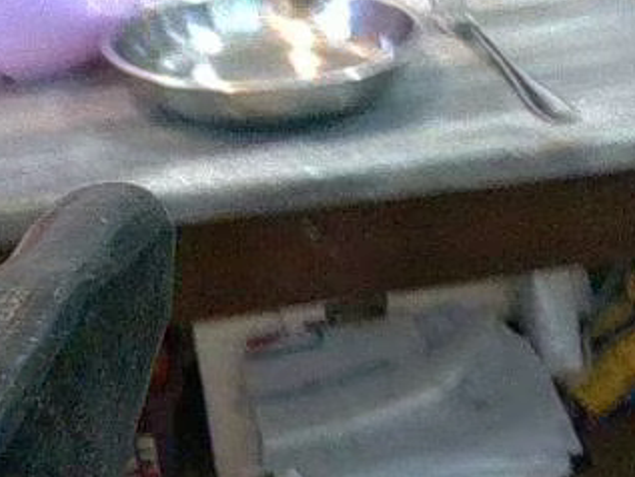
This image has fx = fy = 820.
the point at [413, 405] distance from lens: 848 millimeters
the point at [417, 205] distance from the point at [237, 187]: 89 millimeters
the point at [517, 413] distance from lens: 844 millimeters
